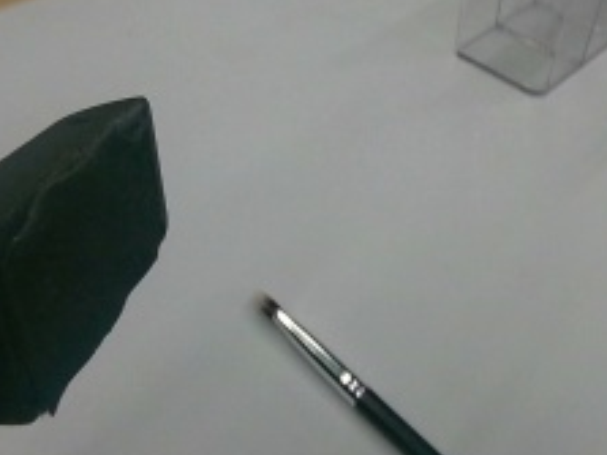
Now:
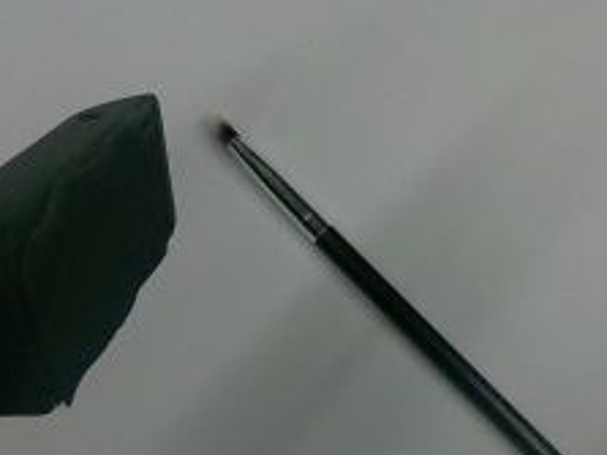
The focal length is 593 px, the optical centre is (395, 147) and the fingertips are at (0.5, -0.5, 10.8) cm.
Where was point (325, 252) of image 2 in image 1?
[365, 416]
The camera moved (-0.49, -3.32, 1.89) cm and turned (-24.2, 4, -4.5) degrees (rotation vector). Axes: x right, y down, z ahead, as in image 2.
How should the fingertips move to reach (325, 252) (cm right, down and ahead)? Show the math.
Match in image 1: (365, 416)
Lens distortion: small
With the camera's turn undone = (365, 416) rotated by (24.2, -4, 4.5) degrees = (317, 146)
Disparity in y = 146 - 252 = -106 px
Pixels from centre = 146 - 147 = -1 px
Depth = (focal length · move down - pixels from centre · move ahead) / disparity = (593 · (-3.32) - (-1) · 1.89) / (-106) = (-1968.76 - (-1.89)) / (-106) = -1966.87 / (-106) = 18.6 cm
Right of the camera = (x - centre x) · depth / focal length = (325 - 395) · 18.6 / 593 = -2.2 cm
Down from the camera = (y - centre y) · depth / focal length = (252 - 147) · 18.6 / 593 = 3.3 cm
From the fingertips = (right, down, depth) - fingertips = (-2.2, 3.3, 18.6) - (0.5, -0.5, 10.8) = (-2.7, 3.8, 7.8) cm
If I closed now, would that point be between the fingertips? no
